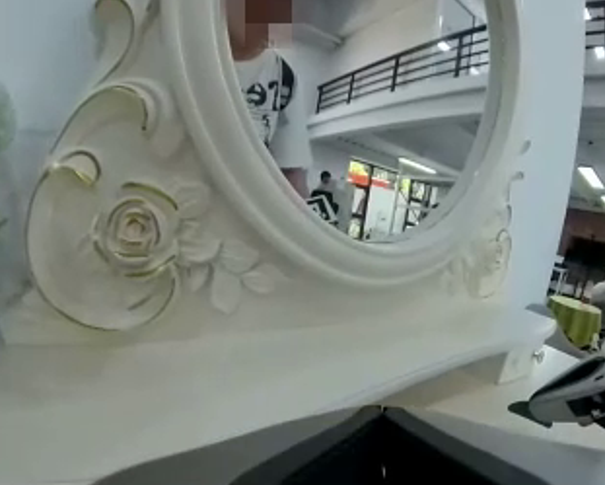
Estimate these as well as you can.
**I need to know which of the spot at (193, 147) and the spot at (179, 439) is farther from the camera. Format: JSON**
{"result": "spot at (193, 147)"}

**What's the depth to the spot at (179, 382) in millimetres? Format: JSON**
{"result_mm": 202}

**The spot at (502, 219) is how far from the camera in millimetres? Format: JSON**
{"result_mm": 437}

